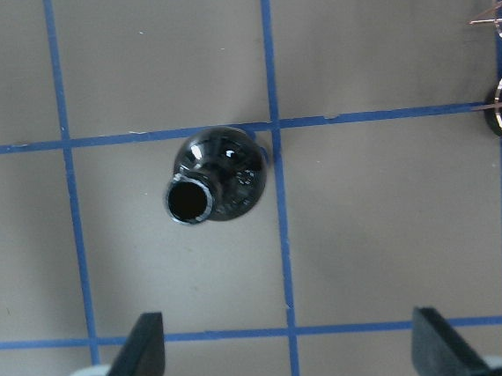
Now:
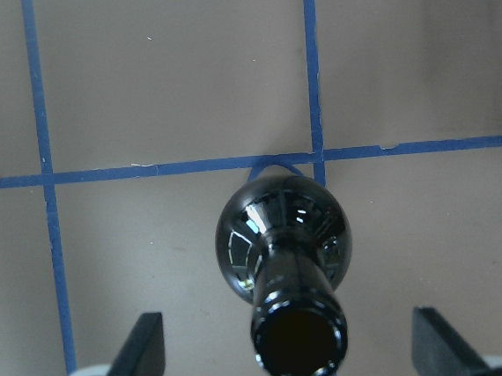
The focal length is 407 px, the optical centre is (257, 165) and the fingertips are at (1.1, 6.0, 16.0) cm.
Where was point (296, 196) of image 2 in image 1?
[229, 142]
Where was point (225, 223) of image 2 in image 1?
[177, 161]
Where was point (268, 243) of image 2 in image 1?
[198, 165]
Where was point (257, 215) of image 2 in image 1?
[198, 150]
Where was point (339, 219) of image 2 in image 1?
[258, 161]
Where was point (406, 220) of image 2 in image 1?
[346, 176]
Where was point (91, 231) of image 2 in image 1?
[100, 184]
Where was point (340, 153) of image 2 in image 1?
[292, 122]
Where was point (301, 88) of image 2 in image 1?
[260, 70]
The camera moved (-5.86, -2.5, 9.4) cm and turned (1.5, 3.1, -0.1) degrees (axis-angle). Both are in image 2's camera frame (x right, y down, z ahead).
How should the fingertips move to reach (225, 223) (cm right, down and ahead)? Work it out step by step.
Same point in image 1: (177, 161)
Lens distortion: small
With the camera's turn undone = (177, 161) rotated by (-1.5, -3.1, 0.1) degrees = (154, 172)
Shift in x = 154 − 225 = -71 px
Pixels from centre = 154 − 257 = -103 px
Depth = (focal length × move right − pixels from centre × move ahead) ÷ shift = (407 × (-5.86) − (-103) × 9.4) ÷ (-71) = (-2385.02 − (-968.2)) ÷ (-71) = -1416.82 ÷ (-71) = 20.0 cm
Right of the camera = (x − centre x) × depth ÷ focal length = (225 − 257) × 20.0 ÷ 407 = -1.6 cm
Down from the camera = (y − centre y) × depth ÷ focal length = (223 − 165) × 20.0 ÷ 407 = 2.9 cm
Offset = (right, down, depth) − fingertips = (-1.6, 2.9, 20.0) − (1.1, 6.0, 16.0) = (-2.7, -3.1, 4.0) cm
Would closing now pinch that exact spot? no
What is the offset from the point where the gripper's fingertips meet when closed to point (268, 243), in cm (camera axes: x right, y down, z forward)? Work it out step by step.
Same point in image 1: (198, 165)
Lens distortion: small
With the camera's turn undone = (198, 165) rotated by (-1.5, -3.1, 0.1) degrees = (175, 176)
Shift in x = 175 − 268 = -93 px
Pixels from centre = 175 − 257 = -82 px
Depth = (focal length × move right − pixels from centre × move ahead) ÷ shift = (407 × (-5.86) − (-82) × 9.4) ÷ (-93) = (-2385.02 − (-770.8)) ÷ (-93) = -1614.22 ÷ (-93) = 17.4 cm
Right of the camera = (x − centre x) × depth ÷ focal length = (268 − 257) × 17.4 ÷ 407 = 0.5 cm
Down from the camera = (y − centre y) × depth ÷ focal length = (243 − 165) × 17.4 ÷ 407 = 3.3 cm
Offset = (right, down, depth) − fingertips = (0.5, 3.3, 17.4) − (1.1, 6.0, 16.0) = (-0.6, -2.7, 1.4) cm
Would closing now pinch that exact spot? no
